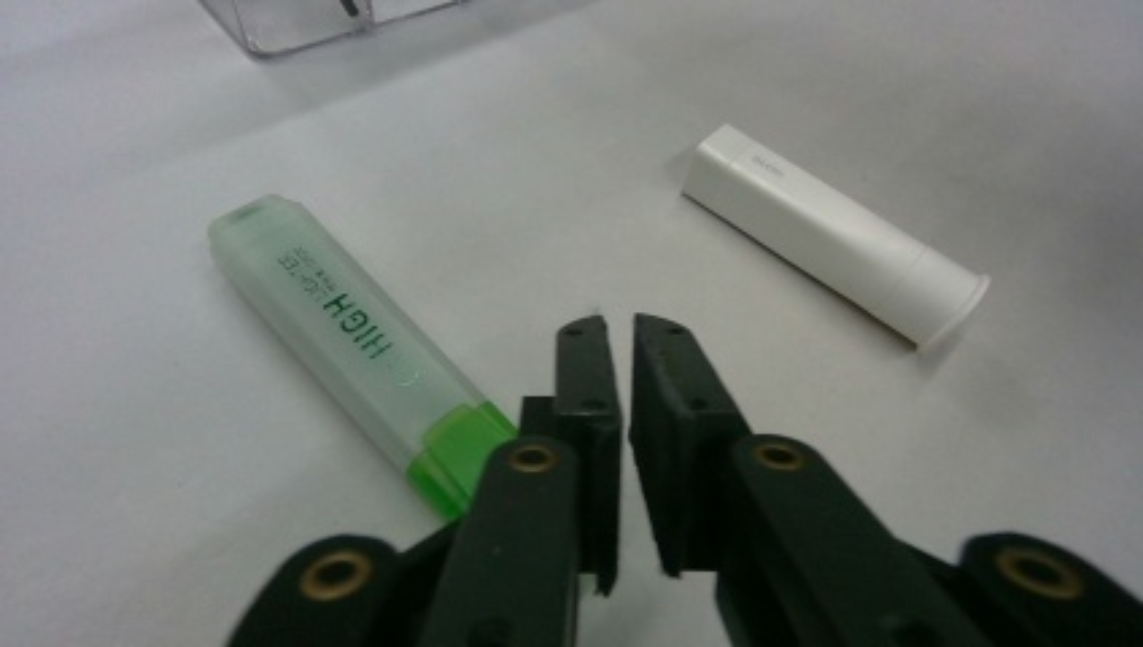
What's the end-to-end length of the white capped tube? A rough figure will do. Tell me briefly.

It's about 0.09 m long.

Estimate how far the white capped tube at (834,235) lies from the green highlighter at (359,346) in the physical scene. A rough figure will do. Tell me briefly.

Somewhere around 0.13 m.

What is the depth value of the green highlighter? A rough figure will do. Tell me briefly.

The depth is 0.13 m.

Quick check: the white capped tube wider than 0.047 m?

No.

